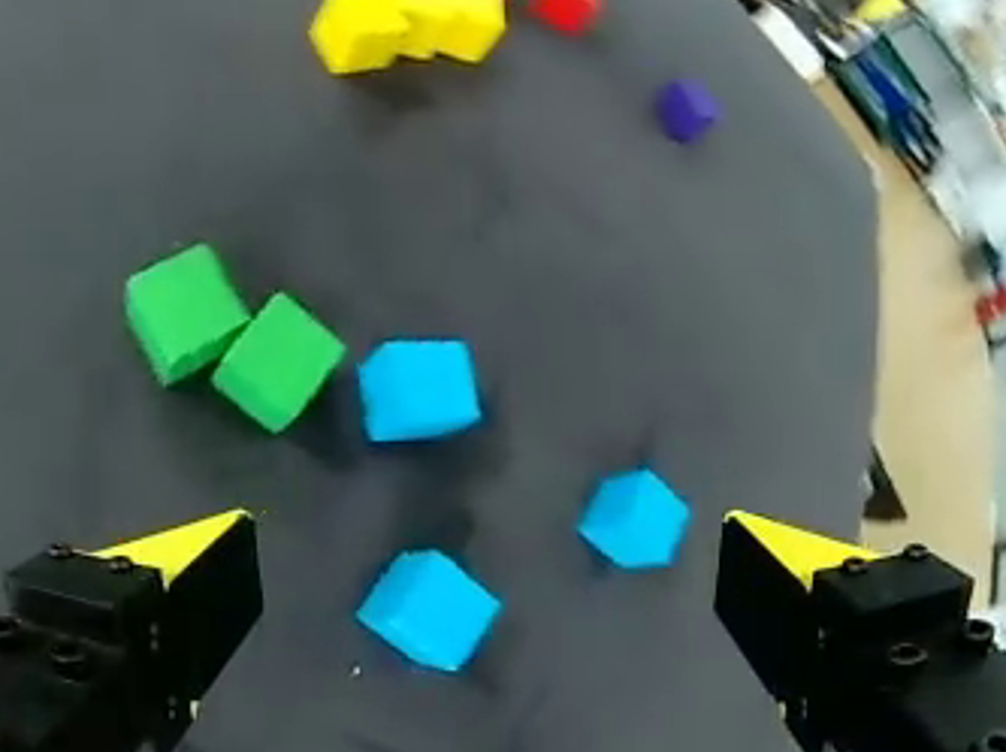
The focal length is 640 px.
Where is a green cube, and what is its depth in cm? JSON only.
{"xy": [273, 366], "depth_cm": 18.8}
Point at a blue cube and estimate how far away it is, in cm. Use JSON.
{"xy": [427, 608], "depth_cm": 18.5}
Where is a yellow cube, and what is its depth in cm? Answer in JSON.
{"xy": [361, 25], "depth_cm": 26.7}
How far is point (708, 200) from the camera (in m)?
0.43
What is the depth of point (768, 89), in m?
0.59
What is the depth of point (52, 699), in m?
0.04
